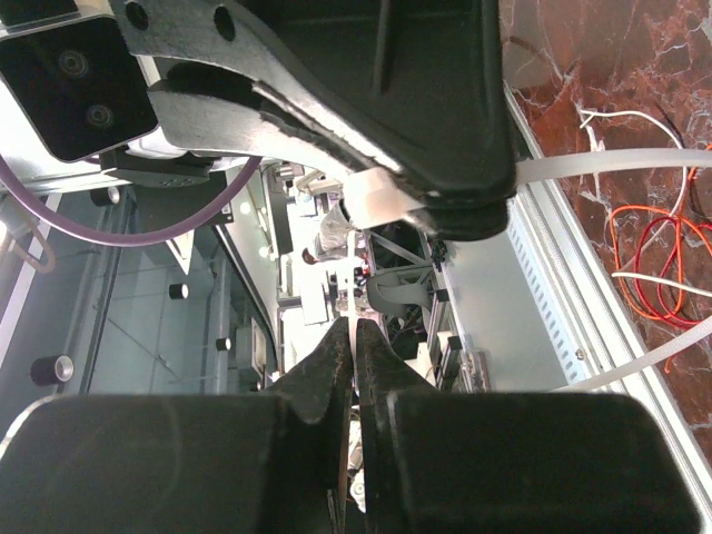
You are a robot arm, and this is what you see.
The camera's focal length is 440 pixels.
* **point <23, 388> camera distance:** 8.0 ft
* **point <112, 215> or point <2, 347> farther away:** point <112, 215>
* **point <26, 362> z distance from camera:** 8.3 ft
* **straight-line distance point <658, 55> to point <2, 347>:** 9.1 ft
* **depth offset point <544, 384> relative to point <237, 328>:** -13.8 ft
